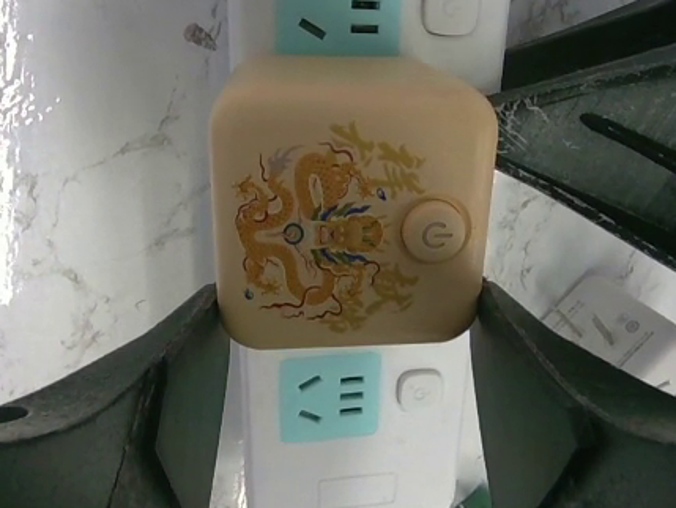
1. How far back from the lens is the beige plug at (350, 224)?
roughly 12.2 cm
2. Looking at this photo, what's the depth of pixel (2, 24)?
roughly 16.9 cm
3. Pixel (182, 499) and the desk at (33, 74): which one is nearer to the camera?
pixel (182, 499)
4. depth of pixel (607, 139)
roughly 16.2 cm
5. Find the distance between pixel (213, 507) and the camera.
roughly 27.1 cm
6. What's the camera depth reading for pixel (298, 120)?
roughly 11.3 cm
